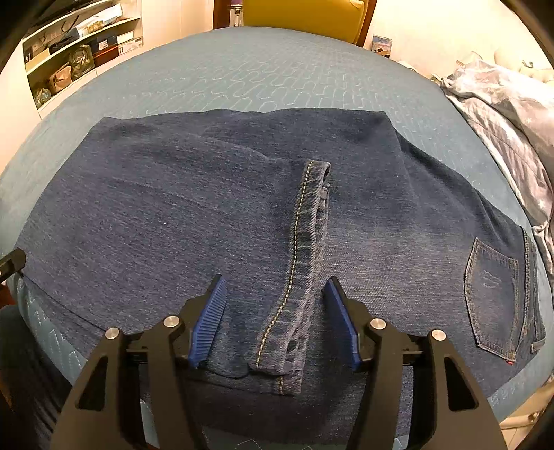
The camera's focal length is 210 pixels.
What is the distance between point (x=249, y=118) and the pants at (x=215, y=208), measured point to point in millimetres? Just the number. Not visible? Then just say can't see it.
109
